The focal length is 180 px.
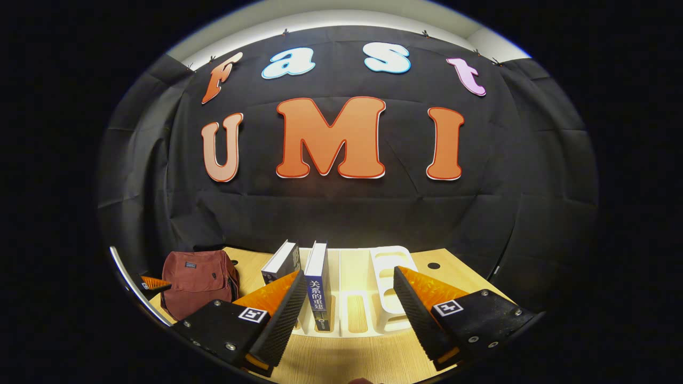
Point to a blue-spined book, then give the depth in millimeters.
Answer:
[317, 282], 231 millimeters

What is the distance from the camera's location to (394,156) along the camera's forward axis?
19.74 inches

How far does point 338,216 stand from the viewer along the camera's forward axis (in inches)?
22.98

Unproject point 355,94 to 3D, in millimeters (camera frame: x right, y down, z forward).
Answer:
(41, -371, 464)

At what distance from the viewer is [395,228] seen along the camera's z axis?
1.948 ft

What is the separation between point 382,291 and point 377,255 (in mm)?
119

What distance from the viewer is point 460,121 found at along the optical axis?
0.454m

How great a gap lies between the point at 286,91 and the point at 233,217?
60.8 centimetres

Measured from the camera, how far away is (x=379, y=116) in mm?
470

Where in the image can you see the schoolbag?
[197,285]

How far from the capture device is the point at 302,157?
521 millimetres

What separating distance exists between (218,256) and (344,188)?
51.0 centimetres

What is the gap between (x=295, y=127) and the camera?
49.6cm

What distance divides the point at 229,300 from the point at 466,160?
89.1cm

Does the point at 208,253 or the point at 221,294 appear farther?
the point at 208,253

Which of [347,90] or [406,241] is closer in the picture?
[347,90]

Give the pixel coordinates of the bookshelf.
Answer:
[367,288]

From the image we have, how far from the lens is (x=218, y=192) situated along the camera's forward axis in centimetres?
61.2

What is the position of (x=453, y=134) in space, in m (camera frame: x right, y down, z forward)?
(0.381, -0.241, 0.468)
